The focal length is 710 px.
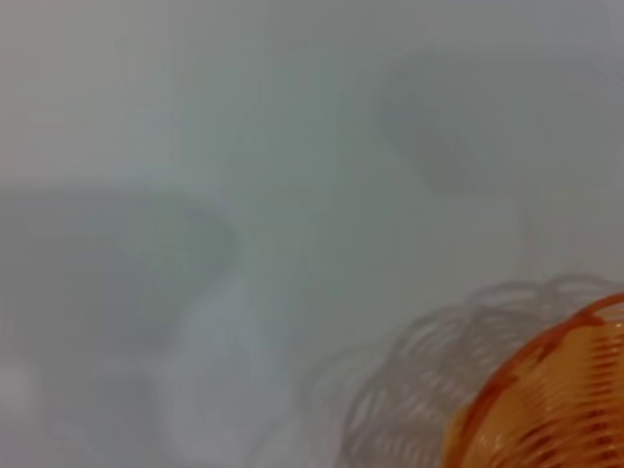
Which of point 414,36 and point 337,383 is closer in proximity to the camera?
point 337,383

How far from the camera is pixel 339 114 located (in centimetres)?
24.7

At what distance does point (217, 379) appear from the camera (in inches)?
8.18

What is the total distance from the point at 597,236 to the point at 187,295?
6.04 inches

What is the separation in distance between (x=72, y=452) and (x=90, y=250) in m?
0.057

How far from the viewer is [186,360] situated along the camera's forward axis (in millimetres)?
206

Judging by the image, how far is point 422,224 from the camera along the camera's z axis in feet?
0.805

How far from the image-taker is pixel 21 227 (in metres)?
0.202

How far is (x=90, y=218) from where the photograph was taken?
0.685 ft

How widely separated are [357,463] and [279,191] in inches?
3.49

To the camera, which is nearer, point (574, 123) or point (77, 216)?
point (77, 216)

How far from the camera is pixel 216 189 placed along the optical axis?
22.4 cm

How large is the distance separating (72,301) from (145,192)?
0.040 meters

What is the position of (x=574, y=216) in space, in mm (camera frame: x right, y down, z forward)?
(96, -6, 266)

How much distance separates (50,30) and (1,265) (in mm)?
77

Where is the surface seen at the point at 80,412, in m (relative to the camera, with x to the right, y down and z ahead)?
(-0.064, 0.050, 0.194)

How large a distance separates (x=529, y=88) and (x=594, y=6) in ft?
0.179

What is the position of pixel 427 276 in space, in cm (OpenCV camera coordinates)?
(3.9, 1.5, 24.0)

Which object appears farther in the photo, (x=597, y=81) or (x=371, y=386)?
(x=597, y=81)

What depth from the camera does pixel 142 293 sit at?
8.16 inches

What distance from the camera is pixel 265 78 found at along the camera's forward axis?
0.789 ft
